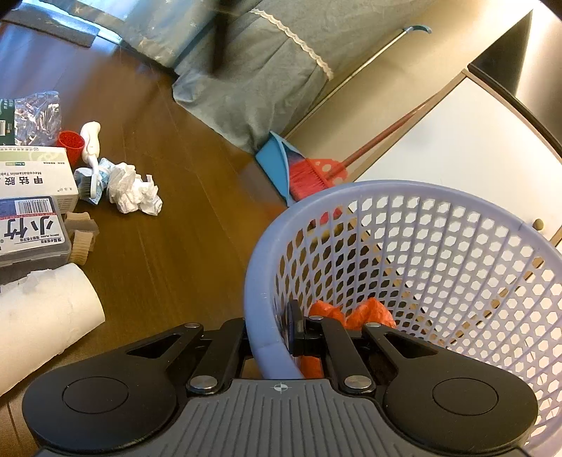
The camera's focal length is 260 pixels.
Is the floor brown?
Yes, the floor is brown.

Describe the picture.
A black gripper is next to a perforated purple basket with something orange-red inside, with boxes and other small items scattered on a brown floor.

distance from camera to the red cap at 72,142?
It's about 189 mm away.

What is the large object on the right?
It is a pale purple plastic basket with many holes.

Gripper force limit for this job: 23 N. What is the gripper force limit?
23 N

